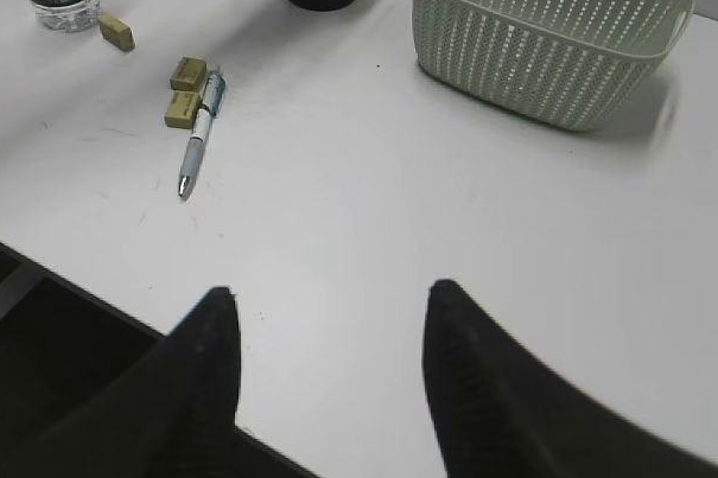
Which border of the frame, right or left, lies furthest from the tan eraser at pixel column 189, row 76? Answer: right
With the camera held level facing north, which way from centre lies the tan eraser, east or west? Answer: west
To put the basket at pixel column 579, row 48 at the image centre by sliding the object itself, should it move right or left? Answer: left
